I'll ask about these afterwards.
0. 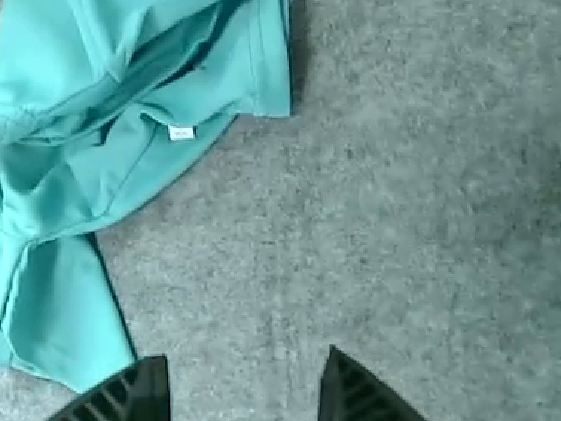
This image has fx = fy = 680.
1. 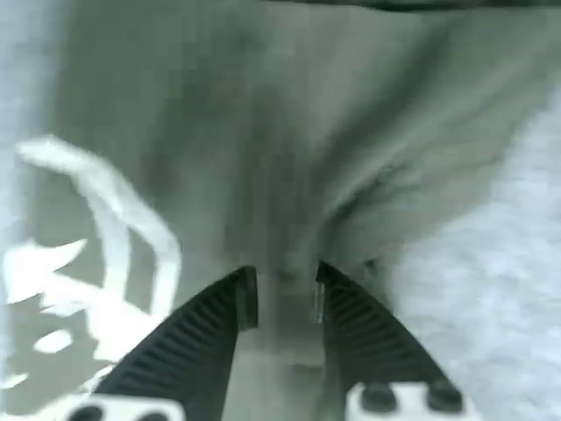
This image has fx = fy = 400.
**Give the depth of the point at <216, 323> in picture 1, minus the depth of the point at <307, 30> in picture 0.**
-19.6 centimetres

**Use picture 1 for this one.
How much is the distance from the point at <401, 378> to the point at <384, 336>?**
~1.6 centimetres

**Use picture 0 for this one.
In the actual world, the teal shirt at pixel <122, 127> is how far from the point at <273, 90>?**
~6.8 centimetres

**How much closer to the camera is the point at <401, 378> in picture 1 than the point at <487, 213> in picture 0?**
19.7 centimetres

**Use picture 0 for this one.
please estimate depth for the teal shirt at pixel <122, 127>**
~29.6 centimetres

